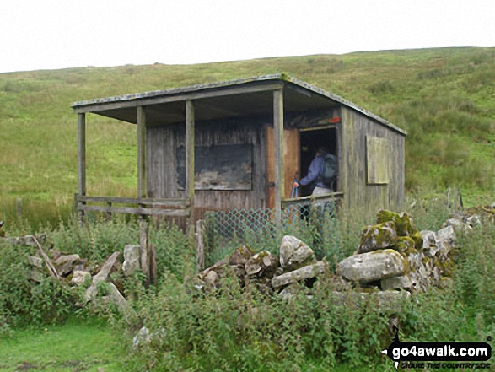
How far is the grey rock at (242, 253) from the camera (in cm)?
538.7
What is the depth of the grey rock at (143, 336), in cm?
411.7
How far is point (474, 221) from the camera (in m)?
7.871
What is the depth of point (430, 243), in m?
5.711
